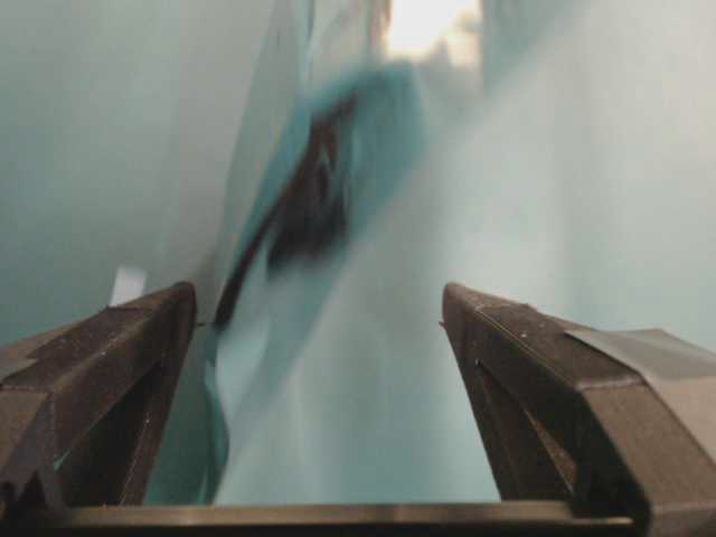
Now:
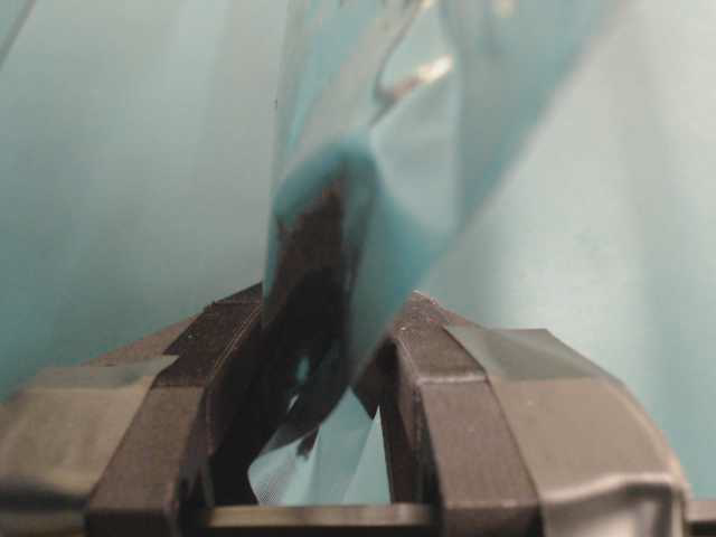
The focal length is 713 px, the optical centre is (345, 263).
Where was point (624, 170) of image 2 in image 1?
[564, 215]
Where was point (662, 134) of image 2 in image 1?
[597, 188]
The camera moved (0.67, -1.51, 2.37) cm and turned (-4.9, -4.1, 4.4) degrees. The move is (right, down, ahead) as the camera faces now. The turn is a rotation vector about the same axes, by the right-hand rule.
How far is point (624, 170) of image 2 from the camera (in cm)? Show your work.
Match in image 1: (564, 215)
Lens distortion: small
Corrected for the turn = (564, 215) rotated by (4.9, 4.1, -4.4) degrees = (617, 132)
Parallax in y = 132 − 170 = -38 px
Pixels from centre = 132 − 263 = -131 px
Depth = (focal length × move down − pixels from centre × move ahead) ÷ parallax = (713 × (-1.51) − (-131) × 2.37) ÷ (-38) = (-1076.63 − (-310.47)) ÷ (-38) = -766.16 ÷ (-38) = 20.2 cm
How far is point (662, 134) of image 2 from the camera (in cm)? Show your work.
Match in image 1: (597, 188)
Lens distortion: small
Corrected for the turn = (597, 188) rotated by (4.9, 4.1, -4.4) degrees = (651, 101)
Parallax in y = 101 − 134 = -33 px
Pixels from centre = 101 − 263 = -162 px
Depth = (focal length × move down − pixels from centre × move ahead) ÷ parallax = (713 × (-1.51) − (-162) × 2.37) ÷ (-33) = (-1076.63 − (-383.94)) ÷ (-33) = -692.69 ÷ (-33) = 21.0 cm
